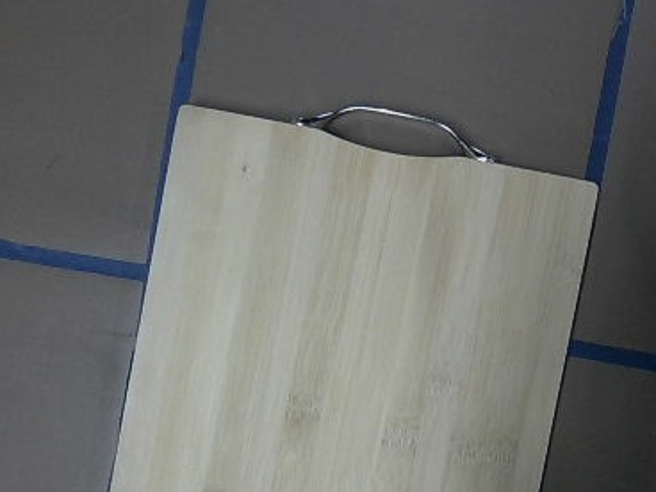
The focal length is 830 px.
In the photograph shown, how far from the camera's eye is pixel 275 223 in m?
0.48

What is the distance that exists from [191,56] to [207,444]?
0.23m

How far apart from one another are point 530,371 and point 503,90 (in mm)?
163

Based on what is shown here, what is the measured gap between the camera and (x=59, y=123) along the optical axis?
0.51 meters

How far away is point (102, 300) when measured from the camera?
0.50 metres

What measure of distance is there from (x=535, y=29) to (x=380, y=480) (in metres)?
0.27

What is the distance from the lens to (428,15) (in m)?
0.48

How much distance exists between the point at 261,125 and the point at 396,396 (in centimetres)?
17.4

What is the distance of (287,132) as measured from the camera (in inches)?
19.13

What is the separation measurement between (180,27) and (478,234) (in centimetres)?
21.0

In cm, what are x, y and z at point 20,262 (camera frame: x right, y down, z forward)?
(-17.9, 1.1, 51.2)

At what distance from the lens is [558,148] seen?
469 millimetres

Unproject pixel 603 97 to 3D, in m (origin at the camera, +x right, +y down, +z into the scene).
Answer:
(0.157, -0.086, 0.467)

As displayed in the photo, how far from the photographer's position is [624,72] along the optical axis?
0.47 meters

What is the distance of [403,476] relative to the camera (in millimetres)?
467

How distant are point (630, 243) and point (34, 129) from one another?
35.3 centimetres

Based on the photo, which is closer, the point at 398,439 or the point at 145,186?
the point at 398,439

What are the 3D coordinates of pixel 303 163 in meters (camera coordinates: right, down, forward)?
(-0.013, -0.047, 0.484)

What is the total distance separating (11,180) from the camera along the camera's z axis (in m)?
0.51

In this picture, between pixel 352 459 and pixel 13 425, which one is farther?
pixel 13 425
